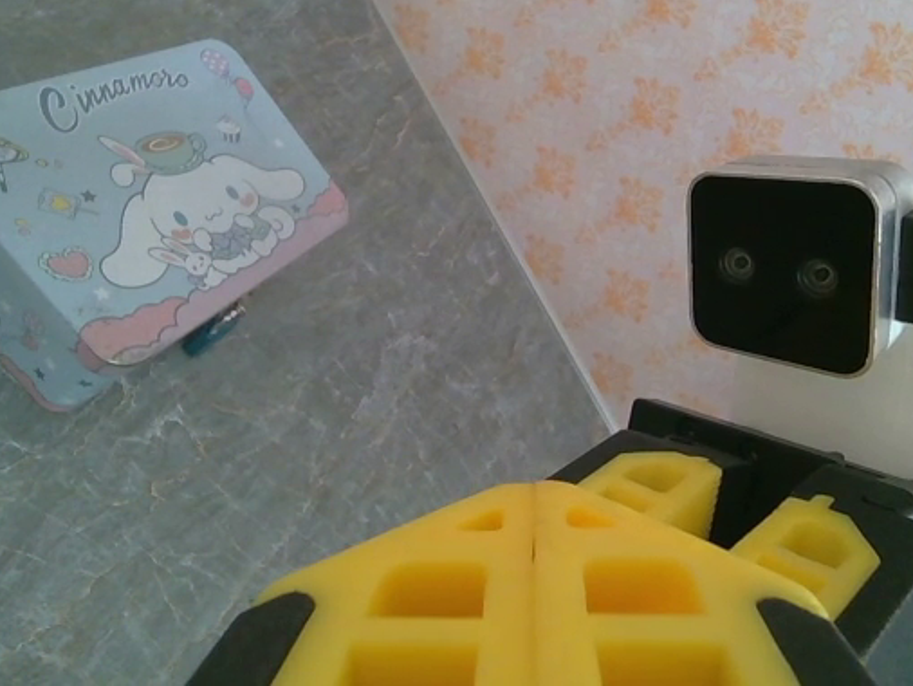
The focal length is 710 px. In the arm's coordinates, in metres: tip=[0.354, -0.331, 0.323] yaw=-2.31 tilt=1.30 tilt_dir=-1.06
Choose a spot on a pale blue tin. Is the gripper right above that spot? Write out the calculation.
Pale blue tin: pixel (62, 334)
Going straight down, the gripper lands: below the picture
Gap right in the picture ≈ -0.024 m
Gap up in the picture ≈ 0.127 m
Picture right, in the arm's axes = (cos(yaw), sin(yaw)) = (cos(-2.31), sin(-2.31)) = (-0.674, -0.739)
Picture up, in the arm's axes = (-sin(yaw), cos(yaw)) = (0.739, -0.674)
Move = gap right · picture right + gap up · picture up = -0.024 · (-0.674, -0.739) + 0.127 · (0.739, -0.674) = (0.110, -0.068) m
New position = tip + move = (0.354, -0.331) + (0.110, -0.068) = (0.464, -0.399) m
Length of the move = √(0.110² + (-0.068)²) = 0.129 m
Lined up (within 0.02 m)? 0.129 ≥ 0.02, so no
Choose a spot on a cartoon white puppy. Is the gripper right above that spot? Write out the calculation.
Cartoon white puppy: pixel (186, 204)
Going straight down, the gripper lands: below the picture
Gap right in the picture ≈ -0.003 m
Gap up in the picture ≈ 0.206 m
Picture right, in the arm's axes = (cos(yaw), sin(yaw)) = (cos(-2.31), sin(-2.31)) = (-0.674, -0.739)
Picture up, in the arm's axes = (-sin(yaw), cos(yaw)) = (0.739, -0.674)
Move = gap right · picture right + gap up · picture up = -0.003 · (-0.674, -0.739) + 0.206 · (0.739, -0.674) = (0.154, -0.137) m
New position = tip + move = (0.354, -0.331) + (0.154, -0.137) = (0.508, -0.468) m
Length of the move = √(0.154² + (-0.137)²) = 0.206 m
Lined up (within 0.02 m)? 0.206 ≥ 0.02, so no
